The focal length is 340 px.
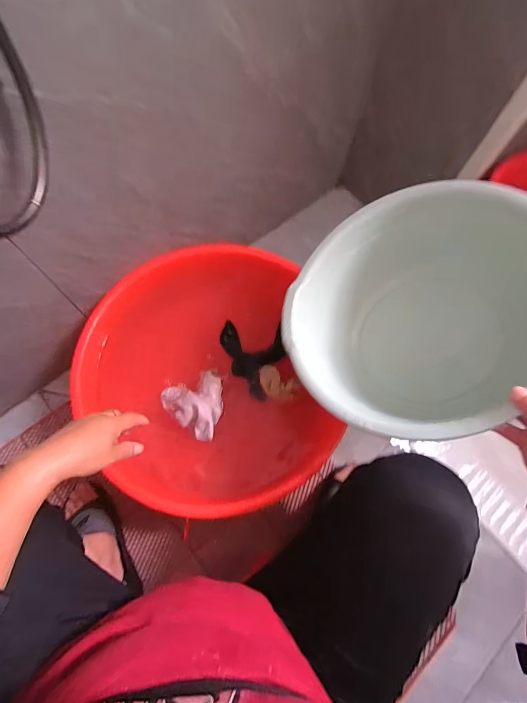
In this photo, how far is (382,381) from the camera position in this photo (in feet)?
2.27

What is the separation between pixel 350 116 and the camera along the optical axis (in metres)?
0.83

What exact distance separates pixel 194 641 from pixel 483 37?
977 mm

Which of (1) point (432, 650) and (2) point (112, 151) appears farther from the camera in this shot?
(1) point (432, 650)

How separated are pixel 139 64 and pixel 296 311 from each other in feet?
1.33

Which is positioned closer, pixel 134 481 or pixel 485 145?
pixel 134 481

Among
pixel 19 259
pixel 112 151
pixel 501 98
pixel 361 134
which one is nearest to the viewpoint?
pixel 112 151

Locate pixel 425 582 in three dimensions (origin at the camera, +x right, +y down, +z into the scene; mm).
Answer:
(171, 243, 355)

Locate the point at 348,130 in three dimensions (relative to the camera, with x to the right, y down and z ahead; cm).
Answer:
(21.6, -56.3, 85.7)

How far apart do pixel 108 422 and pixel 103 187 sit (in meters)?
0.36

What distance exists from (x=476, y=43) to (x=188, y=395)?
84.1cm

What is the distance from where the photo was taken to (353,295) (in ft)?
2.07

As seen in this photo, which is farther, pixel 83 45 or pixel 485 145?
pixel 485 145

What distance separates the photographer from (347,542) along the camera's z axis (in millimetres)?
407

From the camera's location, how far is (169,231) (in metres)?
0.68

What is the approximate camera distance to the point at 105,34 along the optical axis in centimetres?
39.5

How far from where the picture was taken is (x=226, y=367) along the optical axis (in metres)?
0.71

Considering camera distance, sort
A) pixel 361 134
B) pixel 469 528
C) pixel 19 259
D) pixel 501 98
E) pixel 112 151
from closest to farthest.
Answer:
pixel 469 528
pixel 112 151
pixel 19 259
pixel 501 98
pixel 361 134

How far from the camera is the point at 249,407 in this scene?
2.289 feet

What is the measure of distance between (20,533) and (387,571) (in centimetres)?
38.2

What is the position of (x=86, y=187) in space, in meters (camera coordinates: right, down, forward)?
(-0.262, -0.243, 0.499)

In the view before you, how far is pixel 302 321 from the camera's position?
568 millimetres

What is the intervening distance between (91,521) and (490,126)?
3.558 ft
